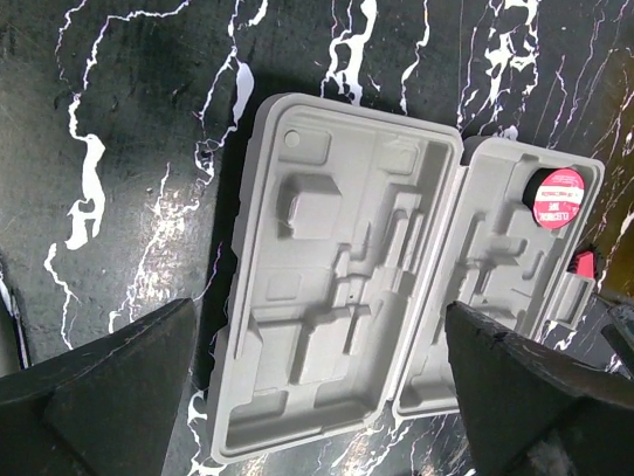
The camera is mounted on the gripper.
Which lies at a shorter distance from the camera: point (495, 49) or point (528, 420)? point (528, 420)
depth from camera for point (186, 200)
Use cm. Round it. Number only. 22
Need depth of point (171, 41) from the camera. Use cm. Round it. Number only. 19
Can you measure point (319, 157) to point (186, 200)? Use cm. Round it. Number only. 7
